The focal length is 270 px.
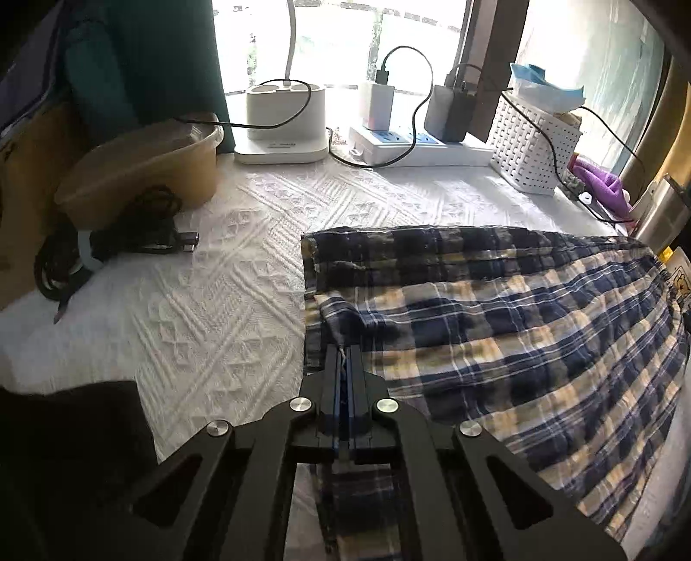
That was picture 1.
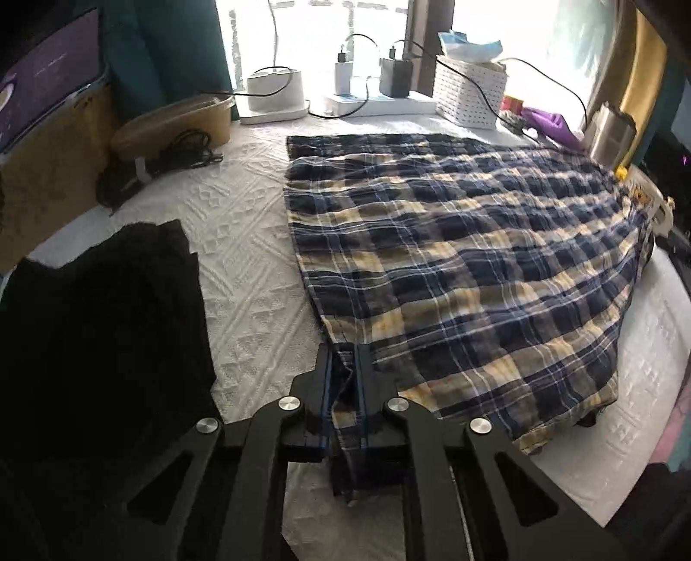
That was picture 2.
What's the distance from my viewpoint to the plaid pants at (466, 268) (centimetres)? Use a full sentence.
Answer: The camera is separated from the plaid pants at (466, 268) by 14.6 centimetres.
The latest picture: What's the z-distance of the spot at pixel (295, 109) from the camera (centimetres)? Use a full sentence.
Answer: The distance from the camera to the spot at pixel (295, 109) is 31.2 centimetres.
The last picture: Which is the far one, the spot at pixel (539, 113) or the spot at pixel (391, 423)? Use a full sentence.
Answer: Of the spot at pixel (539, 113) and the spot at pixel (391, 423), the one with the larger depth is the spot at pixel (539, 113).
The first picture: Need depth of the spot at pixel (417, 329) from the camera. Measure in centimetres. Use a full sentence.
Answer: Judging by eye, the spot at pixel (417, 329) is 13.2 centimetres from the camera.
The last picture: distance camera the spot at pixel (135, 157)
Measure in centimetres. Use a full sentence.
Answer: From where the picture was taken, the spot at pixel (135, 157) is about 19.4 centimetres away.
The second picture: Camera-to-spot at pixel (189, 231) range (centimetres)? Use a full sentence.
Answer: In camera coordinates, the spot at pixel (189, 231) has a depth of 17.3 centimetres.
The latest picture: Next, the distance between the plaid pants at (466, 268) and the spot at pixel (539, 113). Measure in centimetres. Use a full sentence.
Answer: As the crow flies, the plaid pants at (466, 268) to the spot at pixel (539, 113) is 53.7 centimetres.
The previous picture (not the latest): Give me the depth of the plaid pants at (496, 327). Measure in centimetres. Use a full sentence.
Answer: The distance between the lens and the plaid pants at (496, 327) is 13.4 centimetres.
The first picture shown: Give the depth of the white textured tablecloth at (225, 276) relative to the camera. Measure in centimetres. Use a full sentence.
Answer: The estimated depth of the white textured tablecloth at (225, 276) from the camera is 15.1 centimetres.
